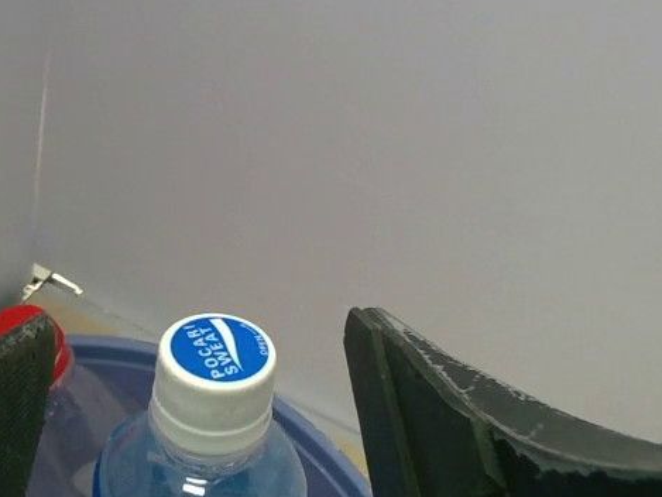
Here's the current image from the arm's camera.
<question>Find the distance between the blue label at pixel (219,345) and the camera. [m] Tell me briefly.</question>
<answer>Looks like 0.152 metres.</answer>
